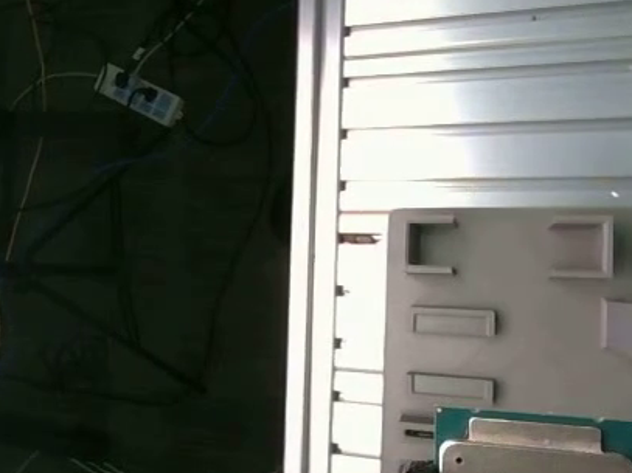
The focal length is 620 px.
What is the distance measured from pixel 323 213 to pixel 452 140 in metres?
0.105

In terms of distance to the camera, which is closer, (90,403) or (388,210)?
(388,210)

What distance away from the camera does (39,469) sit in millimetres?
1345

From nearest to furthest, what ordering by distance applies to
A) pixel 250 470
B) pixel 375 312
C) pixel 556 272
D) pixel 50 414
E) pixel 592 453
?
pixel 592 453 < pixel 556 272 < pixel 375 312 < pixel 250 470 < pixel 50 414

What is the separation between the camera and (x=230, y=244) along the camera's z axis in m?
1.250

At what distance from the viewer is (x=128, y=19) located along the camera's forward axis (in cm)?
132.9

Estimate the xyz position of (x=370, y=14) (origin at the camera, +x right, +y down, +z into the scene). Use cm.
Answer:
(3.9, -16.4, 46.6)

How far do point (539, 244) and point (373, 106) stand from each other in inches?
5.99

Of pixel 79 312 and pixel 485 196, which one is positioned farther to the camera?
pixel 79 312

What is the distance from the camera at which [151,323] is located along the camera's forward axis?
129.0cm

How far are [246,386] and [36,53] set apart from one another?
3.001ft

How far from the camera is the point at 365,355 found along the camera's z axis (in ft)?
1.481

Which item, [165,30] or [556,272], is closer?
[556,272]

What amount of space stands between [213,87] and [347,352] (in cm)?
93.9

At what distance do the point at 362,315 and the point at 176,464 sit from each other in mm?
961

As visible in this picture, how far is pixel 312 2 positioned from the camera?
47.1cm

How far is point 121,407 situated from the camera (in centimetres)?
129.9

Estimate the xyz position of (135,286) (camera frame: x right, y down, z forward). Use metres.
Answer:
(-0.391, 0.108, 1.307)

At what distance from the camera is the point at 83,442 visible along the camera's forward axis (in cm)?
131.9

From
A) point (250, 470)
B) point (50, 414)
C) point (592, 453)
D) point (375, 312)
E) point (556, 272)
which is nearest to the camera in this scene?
point (592, 453)

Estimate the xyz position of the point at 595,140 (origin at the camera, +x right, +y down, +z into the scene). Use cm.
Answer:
(18.3, -6.3, 42.2)

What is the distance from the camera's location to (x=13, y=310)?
4.586ft

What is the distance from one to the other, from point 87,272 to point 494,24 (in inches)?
44.32
